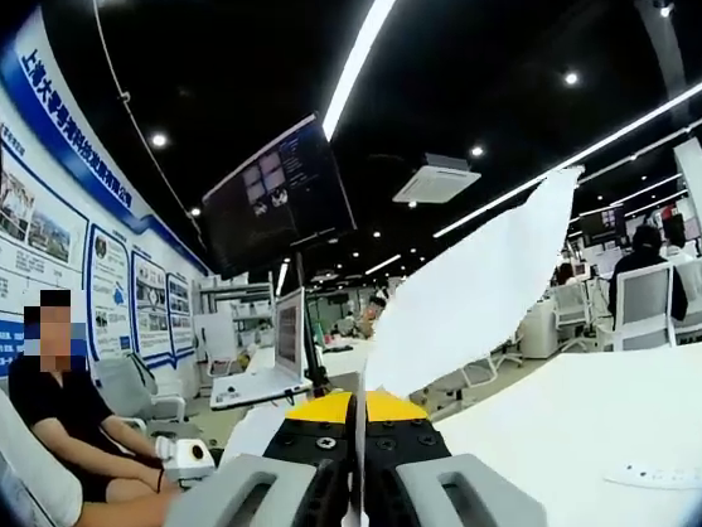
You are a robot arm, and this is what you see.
The spot at pixel (516,415) appears at a camera distance of 0.4 meters.
Relative to the camera, the spot at pixel (174,386) sits at a depth of 2.5 meters.
The spot at pixel (290,98) is at a depth of 2.1 meters.
The depth of the spot at pixel (448,228) is 5.4 meters.
From where the picture was taken, the spot at pixel (353,75) is about 1.5 meters away.
The camera sees the spot at pixel (310,192) at a depth of 0.7 meters.
The spot at pixel (174,386) lies at a distance from the spot at pixel (310,192) of about 3.2 meters.
The Euclidean distance from the spot at pixel (448,228) to the spot at pixel (353,75) measures 4.4 meters.
